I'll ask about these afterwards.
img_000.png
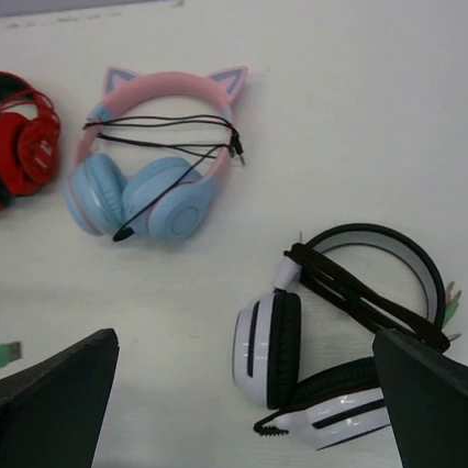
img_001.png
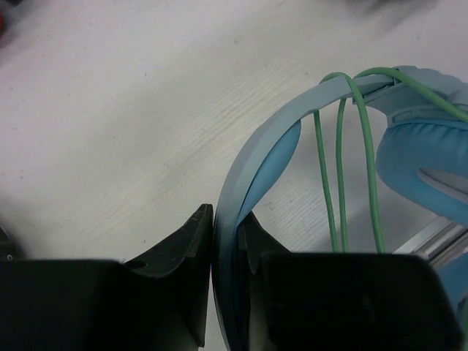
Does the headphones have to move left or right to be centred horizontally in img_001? left
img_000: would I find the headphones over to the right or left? left
